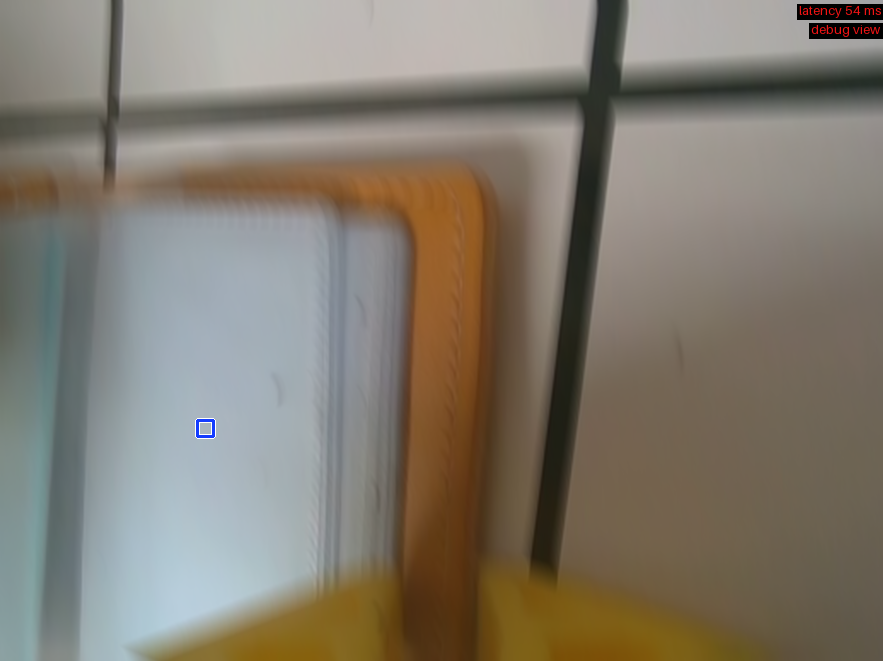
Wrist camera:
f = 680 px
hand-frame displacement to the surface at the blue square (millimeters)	36 left; 15 up; 20 forward
